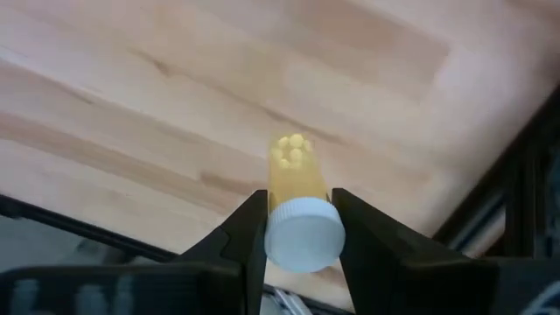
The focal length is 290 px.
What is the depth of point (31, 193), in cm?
28.4
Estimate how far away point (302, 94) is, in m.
0.21
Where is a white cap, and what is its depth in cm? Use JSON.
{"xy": [306, 234], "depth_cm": 8.4}
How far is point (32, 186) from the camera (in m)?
0.28
